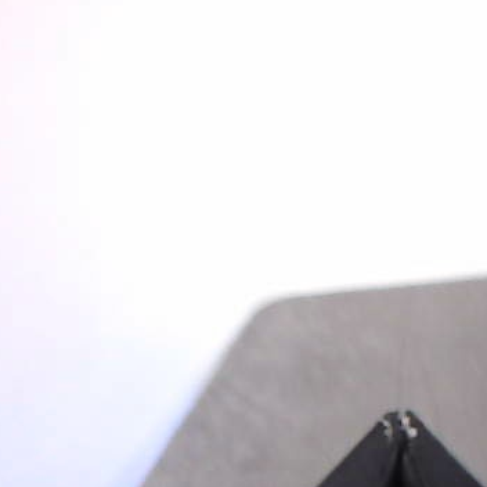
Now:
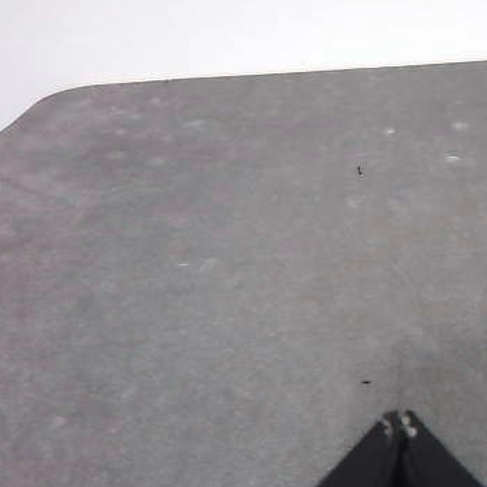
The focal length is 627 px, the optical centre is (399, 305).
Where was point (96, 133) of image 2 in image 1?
[300, 349]
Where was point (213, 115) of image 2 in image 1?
[387, 330]
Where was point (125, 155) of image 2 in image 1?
[324, 374]
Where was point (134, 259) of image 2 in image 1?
hidden
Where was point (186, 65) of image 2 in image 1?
[362, 280]
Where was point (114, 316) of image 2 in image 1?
out of view
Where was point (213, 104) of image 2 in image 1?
[385, 318]
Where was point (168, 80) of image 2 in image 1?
[348, 291]
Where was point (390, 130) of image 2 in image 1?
out of view
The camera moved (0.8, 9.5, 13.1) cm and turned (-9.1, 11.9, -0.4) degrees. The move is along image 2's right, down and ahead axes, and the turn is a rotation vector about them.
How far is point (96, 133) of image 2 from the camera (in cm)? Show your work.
Match in image 1: (300, 349)
Lens distortion: small
Corrected for the turn = (300, 349) rotated by (9.1, -11.9, 0.4) degrees = (159, 247)
Parallax in y = 247 − 133 = 114 px
Pixels from centre = 247 − 305 = -58 px
Depth = (focal length × move down − pixels from centre × move ahead) ÷ parallax = (627 × 9.5 − (-58) × 13.1) ÷ 114 = (5956.5 − (-759.8)) ÷ 114 = 6716.3 ÷ 114 = 58.9 cm
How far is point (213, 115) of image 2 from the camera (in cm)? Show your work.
Match in image 1: (387, 330)
Lens distortion: small
Corrected for the turn = (387, 330) rotated by (9.1, -11.9, 0.4) degrees = (254, 228)
Parallax in y = 228 − 115 = 113 px
Pixels from centre = 228 − 305 = -77 px
Depth = (focal length × move down − pixels from centre × move ahead) ÷ parallax = (627 × 9.5 − (-77) × 13.1) ÷ 113 = (5956.5 − (-1008.7)) ÷ 113 = 6965.2 ÷ 113 = 61.6 cm
